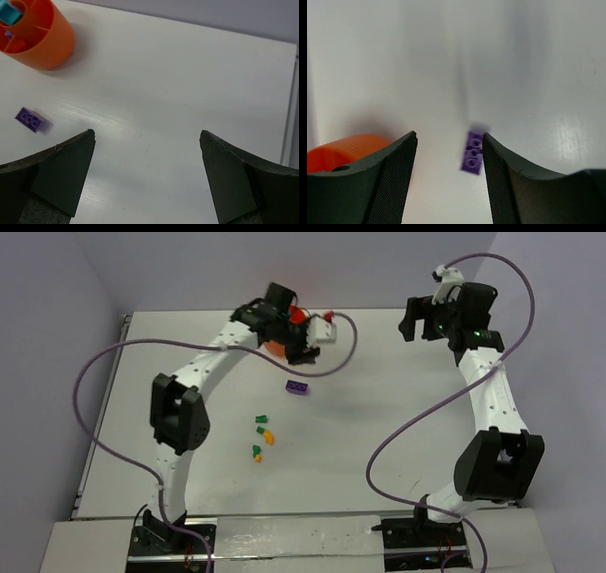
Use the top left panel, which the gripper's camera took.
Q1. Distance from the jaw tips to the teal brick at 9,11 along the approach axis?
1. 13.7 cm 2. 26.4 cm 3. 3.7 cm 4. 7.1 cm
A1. 2.

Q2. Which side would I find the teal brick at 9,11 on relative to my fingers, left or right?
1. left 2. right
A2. 1.

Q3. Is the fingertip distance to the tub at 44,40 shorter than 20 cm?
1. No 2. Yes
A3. 1.

